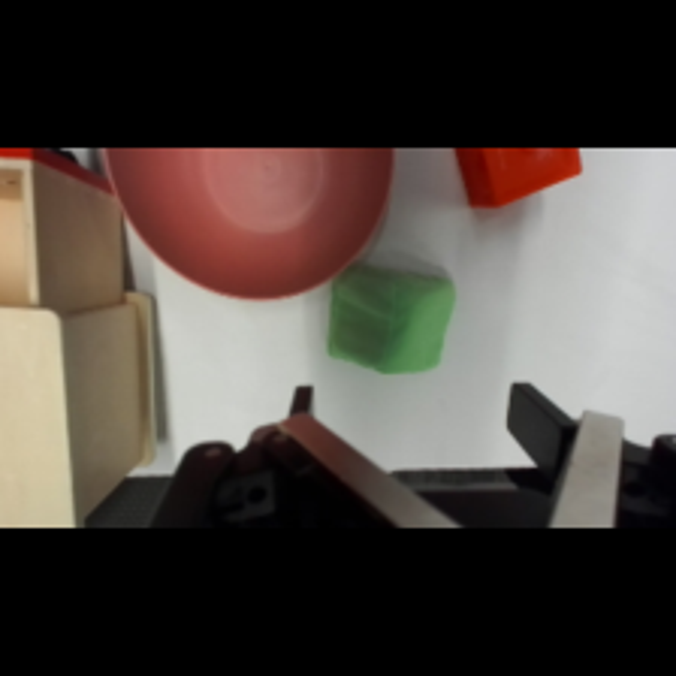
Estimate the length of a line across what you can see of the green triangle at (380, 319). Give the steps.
True span ≈ 8.8 cm
Opposite edges: (332, 312), (445, 330)
Span in pixels = √((445 - 332)² + (330 - 312)²) = 114 px
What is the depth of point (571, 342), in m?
0.322
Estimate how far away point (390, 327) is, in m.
0.261
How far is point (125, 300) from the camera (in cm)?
29.1
